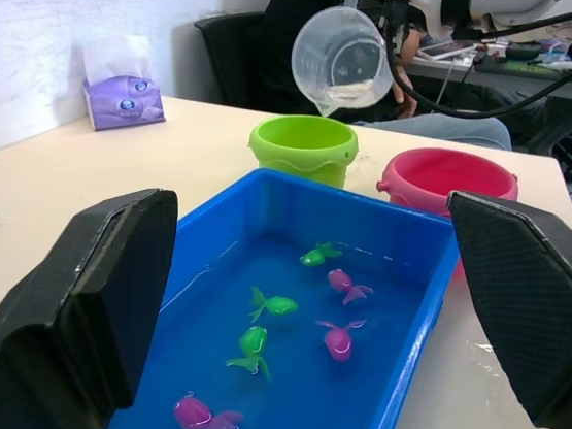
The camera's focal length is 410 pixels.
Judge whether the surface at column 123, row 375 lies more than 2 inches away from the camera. Yes.
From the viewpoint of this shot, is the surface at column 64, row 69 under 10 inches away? No.
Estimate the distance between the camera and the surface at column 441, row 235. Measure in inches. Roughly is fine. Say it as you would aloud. Twelve inches.
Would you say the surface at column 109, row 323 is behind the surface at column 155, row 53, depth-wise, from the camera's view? No.
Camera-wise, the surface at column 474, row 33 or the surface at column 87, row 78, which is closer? The surface at column 474, row 33.
